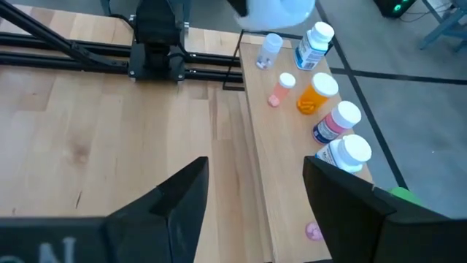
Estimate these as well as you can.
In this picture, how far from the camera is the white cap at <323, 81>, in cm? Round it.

38 centimetres

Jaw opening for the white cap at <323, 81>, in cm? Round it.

4 centimetres

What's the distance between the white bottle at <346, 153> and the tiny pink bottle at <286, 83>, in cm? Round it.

14 centimetres

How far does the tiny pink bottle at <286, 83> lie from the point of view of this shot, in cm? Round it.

37 centimetres

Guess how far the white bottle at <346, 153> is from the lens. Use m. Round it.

0.30 metres

